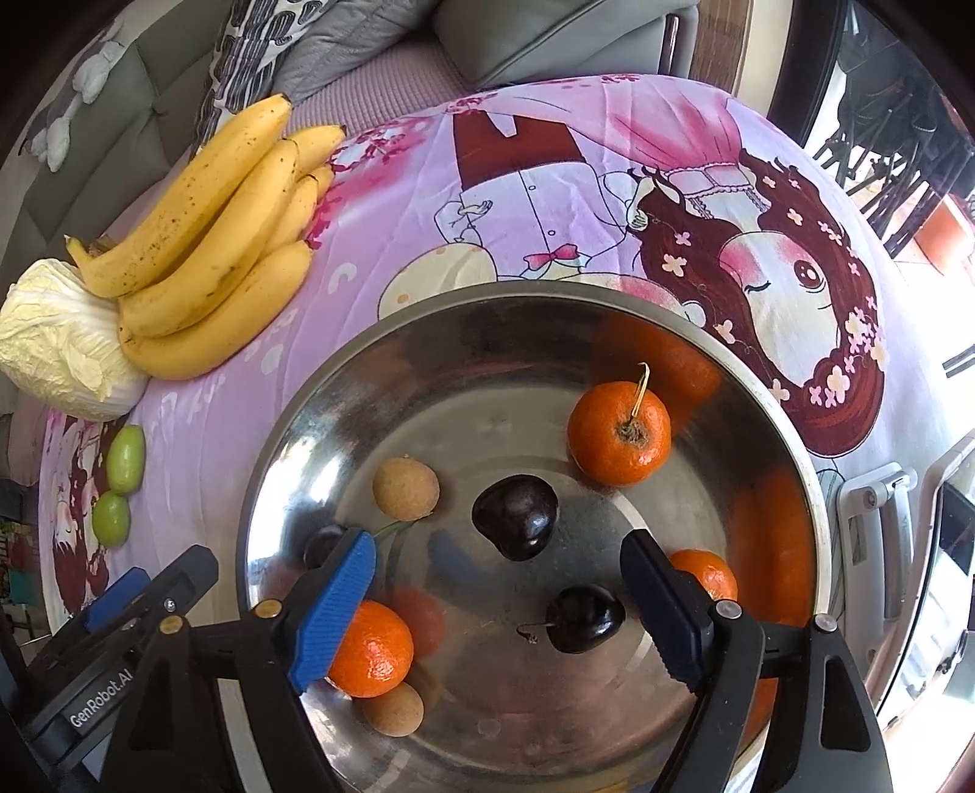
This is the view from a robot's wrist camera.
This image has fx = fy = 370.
Q1. Along the camera's axes, how far is it from the steel bowl @ (468,381) to the dark fruit @ (516,513) in each of left/right, up/down and forward/back? (in inches)
A1. right 0.7in, then down 1.9in, then back 1.3in

Q2. Is the width of the dark fruit @ (516,513) over 0.6in? Write 1 for yes and 0 for no.
A2. 1

